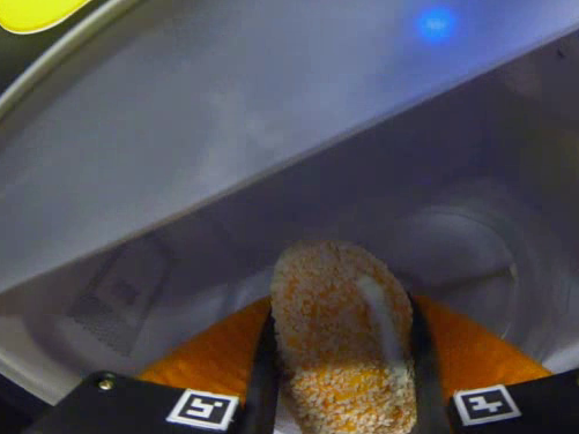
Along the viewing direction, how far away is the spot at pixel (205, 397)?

around 7.7 cm

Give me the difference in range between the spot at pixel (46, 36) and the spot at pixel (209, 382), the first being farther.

around 28.5 cm

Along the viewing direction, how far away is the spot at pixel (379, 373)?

around 10.1 cm

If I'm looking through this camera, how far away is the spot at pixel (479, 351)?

around 9.3 cm

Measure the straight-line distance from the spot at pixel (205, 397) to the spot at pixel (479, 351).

around 7.5 cm

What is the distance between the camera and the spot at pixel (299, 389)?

around 10.5 cm

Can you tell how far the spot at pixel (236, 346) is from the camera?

around 10.8 cm

